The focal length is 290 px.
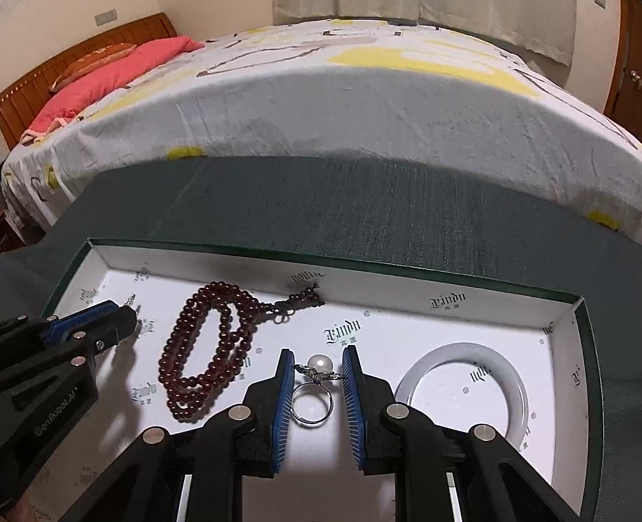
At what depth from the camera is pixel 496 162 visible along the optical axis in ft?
0.803

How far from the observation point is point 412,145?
268mm

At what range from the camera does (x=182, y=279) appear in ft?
0.557

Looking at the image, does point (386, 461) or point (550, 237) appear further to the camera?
point (550, 237)

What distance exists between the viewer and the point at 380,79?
24.3 cm

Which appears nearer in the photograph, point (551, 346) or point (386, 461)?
point (386, 461)

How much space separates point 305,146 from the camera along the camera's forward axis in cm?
30.3

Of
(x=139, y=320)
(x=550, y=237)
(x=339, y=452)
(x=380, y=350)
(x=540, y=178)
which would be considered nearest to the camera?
(x=339, y=452)

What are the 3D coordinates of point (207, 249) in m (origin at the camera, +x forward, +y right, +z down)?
(0.145, -0.061, -0.007)

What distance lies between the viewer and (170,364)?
129 millimetres

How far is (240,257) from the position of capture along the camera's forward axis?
0.461 feet

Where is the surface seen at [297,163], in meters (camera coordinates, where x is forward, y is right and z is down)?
(0.287, -0.024, -0.103)

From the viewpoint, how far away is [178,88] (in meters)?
0.336

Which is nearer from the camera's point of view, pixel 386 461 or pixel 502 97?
pixel 386 461

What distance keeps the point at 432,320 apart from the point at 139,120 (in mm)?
479

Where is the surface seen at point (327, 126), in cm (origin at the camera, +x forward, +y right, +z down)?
(28.6, 0.7, -14.6)

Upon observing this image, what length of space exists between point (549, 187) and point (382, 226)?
213 millimetres

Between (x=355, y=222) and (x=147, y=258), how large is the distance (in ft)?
0.501

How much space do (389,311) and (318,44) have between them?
55.3 cm

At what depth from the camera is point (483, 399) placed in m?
0.109

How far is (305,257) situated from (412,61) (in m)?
0.300

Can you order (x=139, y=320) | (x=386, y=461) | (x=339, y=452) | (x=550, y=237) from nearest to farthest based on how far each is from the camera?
1. (x=386, y=461)
2. (x=339, y=452)
3. (x=139, y=320)
4. (x=550, y=237)

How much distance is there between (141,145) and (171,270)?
1.111 ft
